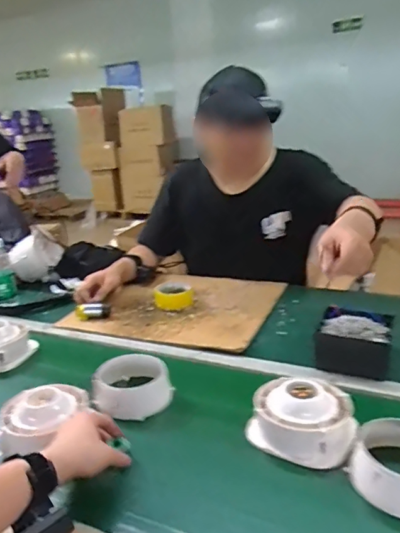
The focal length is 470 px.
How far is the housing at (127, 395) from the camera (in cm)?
79.2
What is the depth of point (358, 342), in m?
0.824
